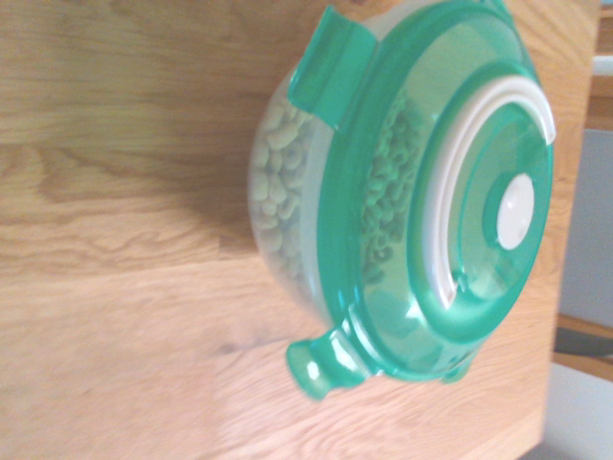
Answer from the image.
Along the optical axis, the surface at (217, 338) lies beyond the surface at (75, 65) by 81 millimetres.
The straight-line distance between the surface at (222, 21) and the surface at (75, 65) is 76 millimetres.
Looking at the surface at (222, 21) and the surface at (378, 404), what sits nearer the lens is the surface at (222, 21).
